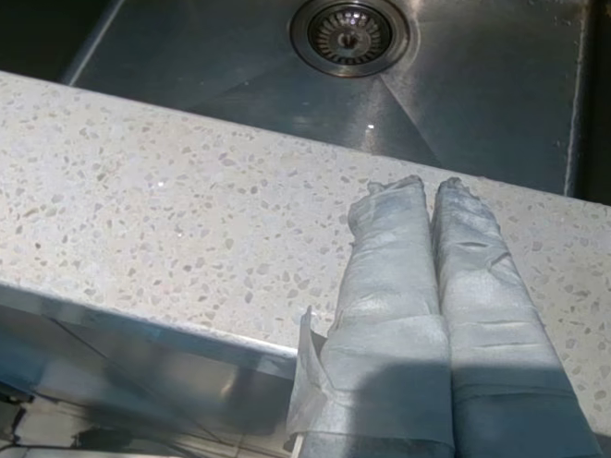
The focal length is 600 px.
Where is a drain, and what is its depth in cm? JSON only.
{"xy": [348, 23], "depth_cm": 61.2}
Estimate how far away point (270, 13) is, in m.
0.62
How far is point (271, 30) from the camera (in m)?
0.61
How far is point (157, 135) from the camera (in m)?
0.29
